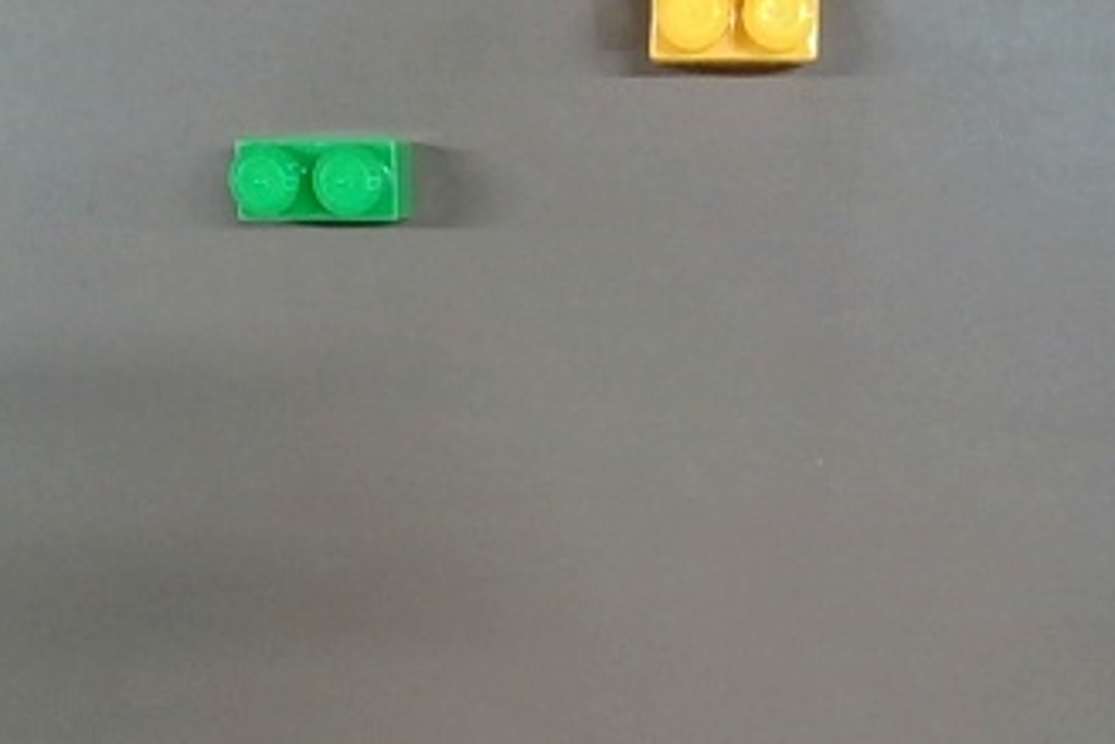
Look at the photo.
[INFO] the green brick at (290, 178) length: 0.067 meters
[INFO] true width of the green brick at (290, 178): 0.032 meters
[INFO] distance the yellow block at (712, 18) to the green brick at (290, 178): 0.167 meters
[INFO] the green brick at (290, 178) camera distance: 0.490 meters
